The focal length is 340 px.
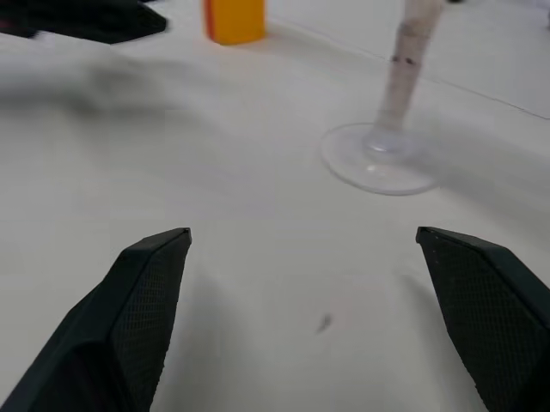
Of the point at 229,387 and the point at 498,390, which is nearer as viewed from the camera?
the point at 498,390

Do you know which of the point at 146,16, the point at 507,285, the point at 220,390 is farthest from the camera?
the point at 146,16

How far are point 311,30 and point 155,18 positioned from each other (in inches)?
7.44

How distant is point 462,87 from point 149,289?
277 mm

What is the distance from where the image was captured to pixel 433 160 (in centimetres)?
18.7

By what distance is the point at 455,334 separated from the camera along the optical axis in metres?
0.081

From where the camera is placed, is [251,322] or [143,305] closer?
[143,305]

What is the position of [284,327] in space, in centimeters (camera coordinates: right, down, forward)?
(0.4, 4.1, 11.3)

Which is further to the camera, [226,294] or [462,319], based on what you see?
[226,294]

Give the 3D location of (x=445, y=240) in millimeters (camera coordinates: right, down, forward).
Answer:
(45, 9, 88)

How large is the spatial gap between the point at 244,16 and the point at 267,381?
310 mm

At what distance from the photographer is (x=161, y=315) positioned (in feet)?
0.254

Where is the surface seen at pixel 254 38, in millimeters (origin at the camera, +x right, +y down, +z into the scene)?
(-18, -167, 330)

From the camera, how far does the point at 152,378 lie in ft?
0.240

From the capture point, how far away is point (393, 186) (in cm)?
17.0

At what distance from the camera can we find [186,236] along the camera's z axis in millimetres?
98

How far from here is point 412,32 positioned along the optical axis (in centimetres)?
13.2

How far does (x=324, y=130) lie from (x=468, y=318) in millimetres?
151

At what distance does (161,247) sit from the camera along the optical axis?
8.0 cm

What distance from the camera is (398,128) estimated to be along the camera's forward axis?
7.12 inches

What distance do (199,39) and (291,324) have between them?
0.316 m

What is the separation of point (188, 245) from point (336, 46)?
0.962 feet

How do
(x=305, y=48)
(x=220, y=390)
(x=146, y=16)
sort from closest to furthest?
(x=220, y=390) → (x=146, y=16) → (x=305, y=48)
